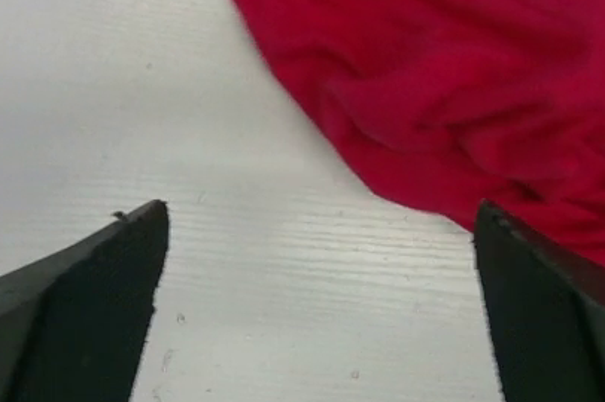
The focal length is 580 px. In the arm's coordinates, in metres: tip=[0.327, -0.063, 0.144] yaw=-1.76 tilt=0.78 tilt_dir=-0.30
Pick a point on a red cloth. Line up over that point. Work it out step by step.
Red cloth: at (550, 34)
Where the gripper would land: (294, 175)
Error right in the picture ~ 0.120 m
Error up in the picture ~ 0.069 m
Picture right, in the arm's axes = (cos(yaw), sin(yaw)) = (cos(-1.76), sin(-1.76)) = (-0.188, -0.982)
Picture up, in the arm's axes = (-sin(yaw), cos(yaw)) = (0.982, -0.188)
Move = error right * picture right + error up * picture up = 0.120 * (-0.188, -0.982) + 0.069 * (0.982, -0.188) = (0.045, -0.131) m
New position = tip + move = (0.327, -0.063) + (0.045, -0.131) = (0.372, -0.194) m
Distance to move = sqrt(0.045**2 + (-0.131)**2) = 0.139 m
Lined up before the move (within 0.02 m)? 0.139 >= 0.02, so no
